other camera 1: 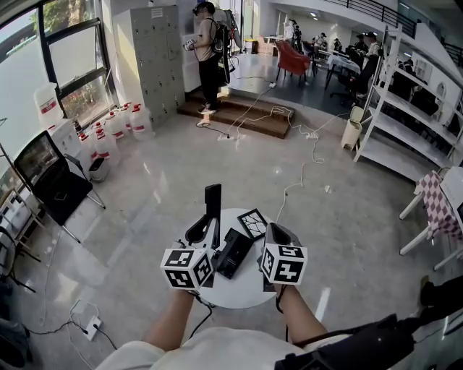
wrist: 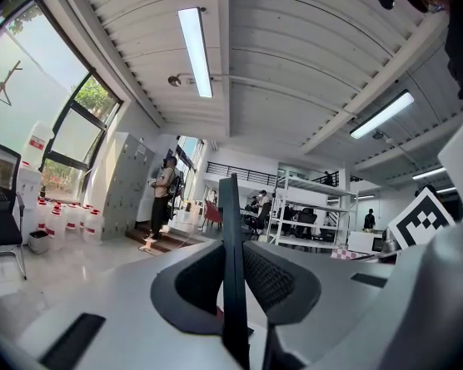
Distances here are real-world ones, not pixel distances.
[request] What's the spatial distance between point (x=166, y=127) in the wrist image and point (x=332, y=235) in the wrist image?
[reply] About 18.3 ft.
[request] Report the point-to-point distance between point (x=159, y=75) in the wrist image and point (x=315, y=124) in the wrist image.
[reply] About 10.0 ft.
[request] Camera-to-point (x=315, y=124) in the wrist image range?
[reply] About 6.8 ft.
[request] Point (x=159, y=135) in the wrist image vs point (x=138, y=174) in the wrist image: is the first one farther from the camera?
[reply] Yes.
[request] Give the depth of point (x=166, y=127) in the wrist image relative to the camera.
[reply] About 10.1 ft.
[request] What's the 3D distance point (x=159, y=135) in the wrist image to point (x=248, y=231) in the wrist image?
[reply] About 12.8 ft.
